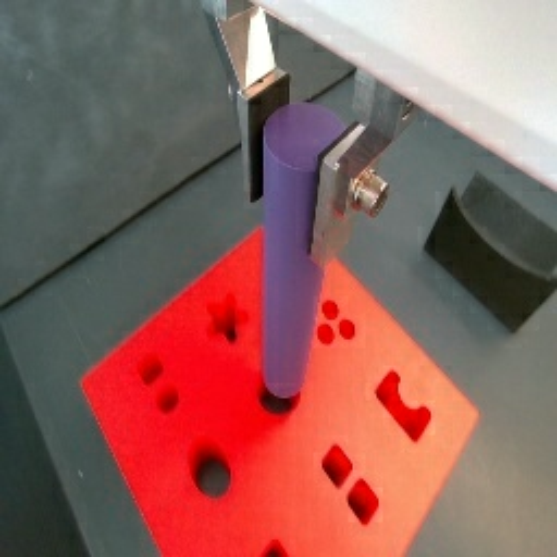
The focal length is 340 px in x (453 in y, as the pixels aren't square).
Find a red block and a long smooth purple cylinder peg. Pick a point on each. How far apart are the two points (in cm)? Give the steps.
Red block: pixel (355, 464), depth ≈ 25.0 cm
Long smooth purple cylinder peg: pixel (294, 138), depth ≈ 13.3 cm
Difference across the image ≈ 15.3 cm
Depth difference = 25.0 − 13.3 = 11.7 cm
Total distance = √(difference across the image² + depth difference²) = √(15.3² + 11.7²) = 19.3 cm
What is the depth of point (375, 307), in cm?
31.1
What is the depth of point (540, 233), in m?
0.39
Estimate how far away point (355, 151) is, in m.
0.12
